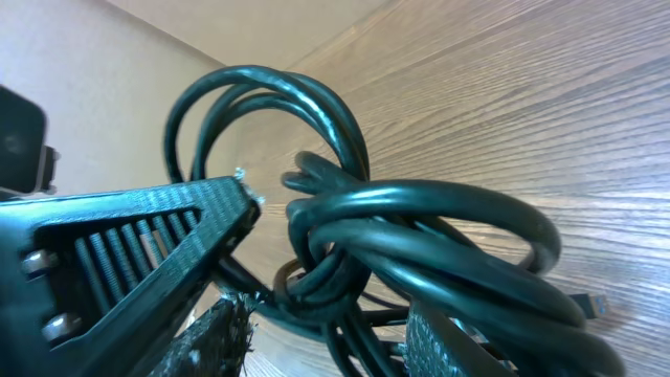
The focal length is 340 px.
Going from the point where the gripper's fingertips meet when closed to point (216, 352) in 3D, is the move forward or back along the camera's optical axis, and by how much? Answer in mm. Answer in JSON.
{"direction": "back", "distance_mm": 29}

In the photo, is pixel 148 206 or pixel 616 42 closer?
pixel 148 206

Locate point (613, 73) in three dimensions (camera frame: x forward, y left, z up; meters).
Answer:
(0.294, -0.246, 0.098)

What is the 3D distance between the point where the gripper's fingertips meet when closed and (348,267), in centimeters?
2.1

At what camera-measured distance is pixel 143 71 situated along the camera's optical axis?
891 millimetres

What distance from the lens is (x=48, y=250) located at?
0.103 meters

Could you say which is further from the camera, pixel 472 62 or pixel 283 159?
pixel 283 159

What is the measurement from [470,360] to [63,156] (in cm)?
97.9

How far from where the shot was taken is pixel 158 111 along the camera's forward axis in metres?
0.908

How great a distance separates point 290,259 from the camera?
2.044 ft

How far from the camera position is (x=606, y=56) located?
302mm

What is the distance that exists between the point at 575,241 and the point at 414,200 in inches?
10.66

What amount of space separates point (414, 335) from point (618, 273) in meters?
0.256

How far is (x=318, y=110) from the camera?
0.111 meters

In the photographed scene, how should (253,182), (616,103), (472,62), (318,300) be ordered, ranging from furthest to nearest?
1. (253,182)
2. (472,62)
3. (616,103)
4. (318,300)

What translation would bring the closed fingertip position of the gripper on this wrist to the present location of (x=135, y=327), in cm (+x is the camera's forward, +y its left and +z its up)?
(0.3, 5.7, -0.6)

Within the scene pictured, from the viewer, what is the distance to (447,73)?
44.7 cm

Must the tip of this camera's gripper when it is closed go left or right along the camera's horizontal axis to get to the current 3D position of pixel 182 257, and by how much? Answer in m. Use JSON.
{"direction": "left", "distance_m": 0.047}

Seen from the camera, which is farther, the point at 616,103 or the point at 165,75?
the point at 165,75

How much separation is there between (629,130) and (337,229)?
304mm

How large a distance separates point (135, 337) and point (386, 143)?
0.442 meters

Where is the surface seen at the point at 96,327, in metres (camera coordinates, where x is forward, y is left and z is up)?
(0.096, 0.067, -0.040)

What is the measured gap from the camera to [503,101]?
0.371 meters

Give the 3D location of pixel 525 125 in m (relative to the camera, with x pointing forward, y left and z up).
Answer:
(0.343, -0.196, 0.063)

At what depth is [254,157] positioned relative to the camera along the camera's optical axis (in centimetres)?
91.0

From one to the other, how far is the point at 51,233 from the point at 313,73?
0.722 m

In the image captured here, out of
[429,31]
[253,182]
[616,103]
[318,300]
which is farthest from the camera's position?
[253,182]
